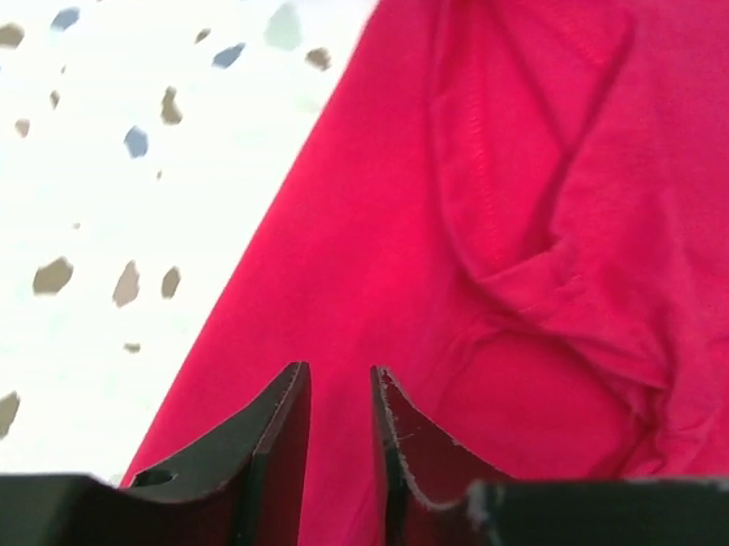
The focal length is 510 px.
Check if the spot at 245,489 is closer to camera than the spot at 265,412. Yes or no? Answer: yes
distance camera the spot at 54,322 Answer: It's 0.222m away.
Tell me the distance between the camera and the spot at 681,197. Answer: It's roughly 0.181m from the lens.
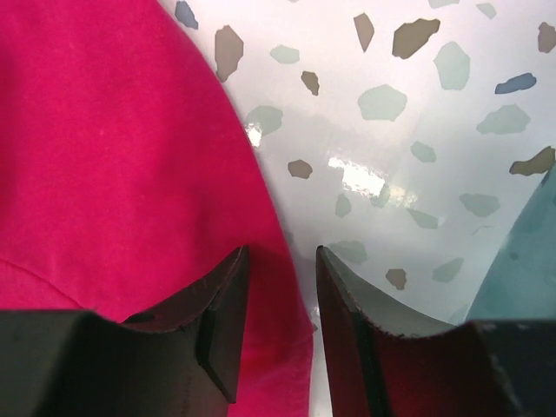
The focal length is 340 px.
Check if the spot at 58,355 is closer to camera than the spot at 426,62. Yes or no? Answer: yes
distance camera the spot at 455,183 Answer: It's 0.145m away.
Tell me the distance between the camera and the spot at 462,82. Answer: It's roughly 0.137m from the lens.
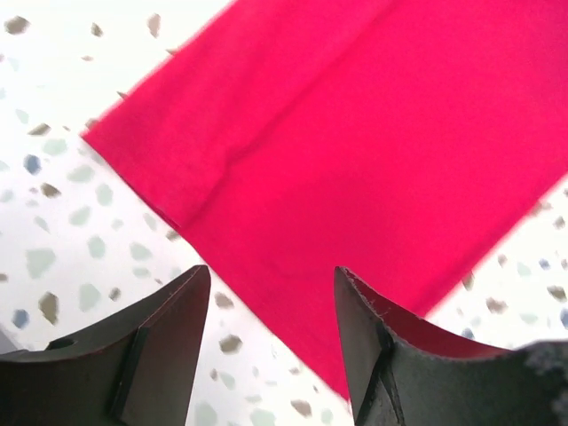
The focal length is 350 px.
Check if the spot at 406,386 is closer to camera than the spot at 469,119. Yes or no? Answer: yes
distance camera the spot at 220,206 Answer: It's 0.298m away.
Tell me the distance between the camera and the spot at 128,210. Answer: It's roughly 0.298m from the lens.
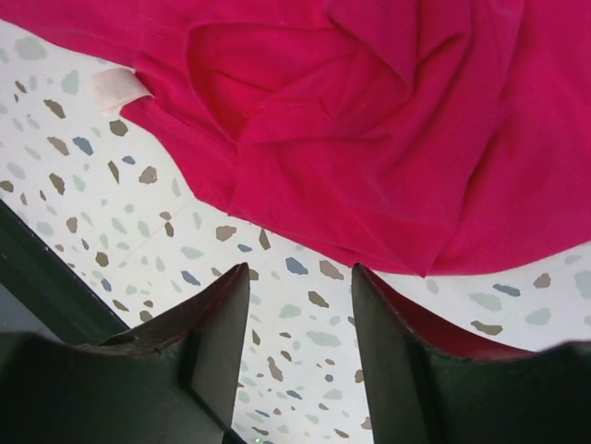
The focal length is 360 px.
Check if the spot at 145,139 is closer to camera than the spot at 372,132. Yes or no? Answer: no
distance camera the spot at 285,248 Answer: It's 0.265m away.
Tell me the distance between the camera and the spot at 300,76. Answer: It's roughly 0.181m from the lens.
